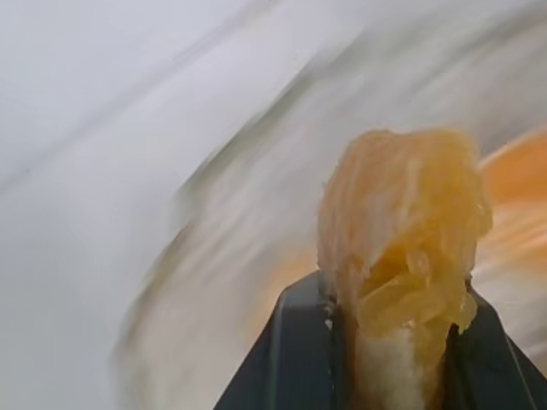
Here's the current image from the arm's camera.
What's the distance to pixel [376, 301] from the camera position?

In camera coordinates, pixel [376, 301] has a depth of 2.6 inches.

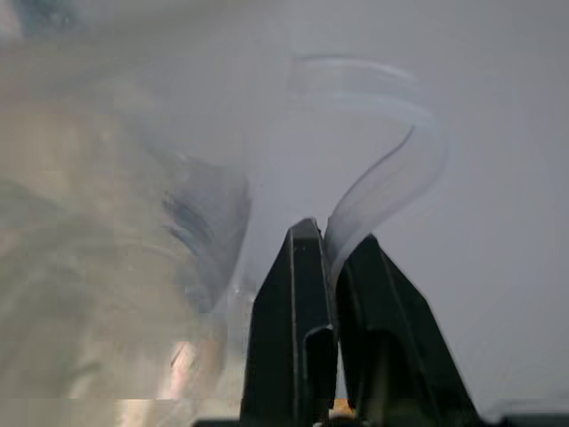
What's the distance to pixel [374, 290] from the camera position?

In camera coordinates, pixel [374, 290] has a depth of 2.6 inches.

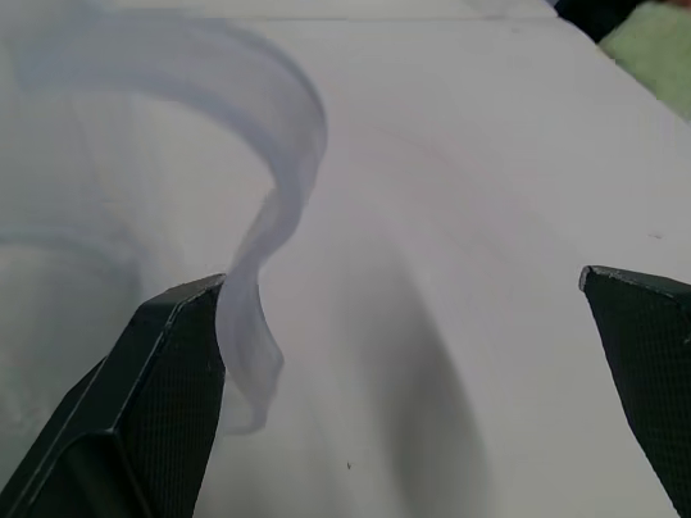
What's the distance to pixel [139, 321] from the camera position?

In camera coordinates, pixel [139, 321] has a depth of 2.8 inches.

